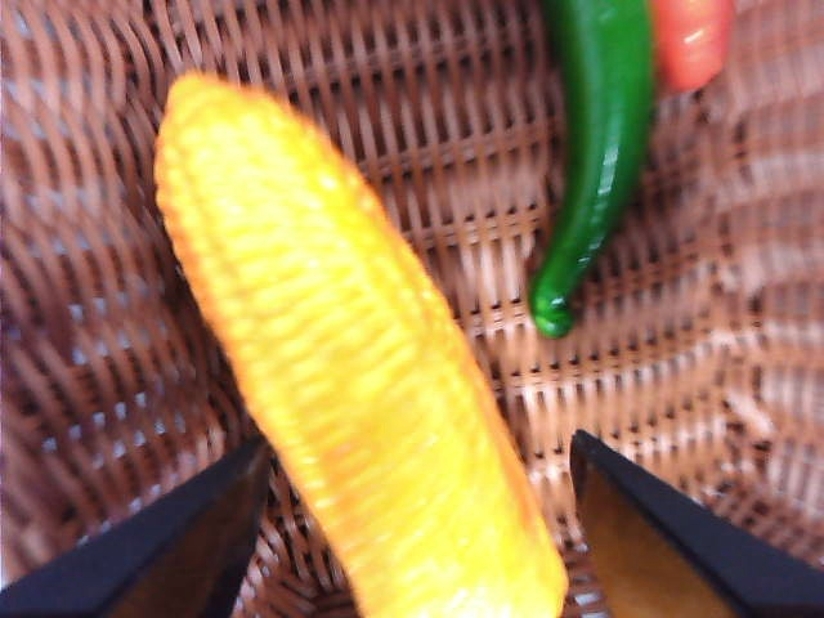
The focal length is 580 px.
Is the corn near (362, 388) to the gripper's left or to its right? Left.
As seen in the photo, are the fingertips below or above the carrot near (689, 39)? Below.
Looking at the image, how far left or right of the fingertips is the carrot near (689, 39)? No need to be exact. Right by 2 inches.
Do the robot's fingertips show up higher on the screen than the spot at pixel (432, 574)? Yes.
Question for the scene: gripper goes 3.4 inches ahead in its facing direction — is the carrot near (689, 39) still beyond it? No.
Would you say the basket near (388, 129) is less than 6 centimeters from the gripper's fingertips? No.
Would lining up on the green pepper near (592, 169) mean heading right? Yes.
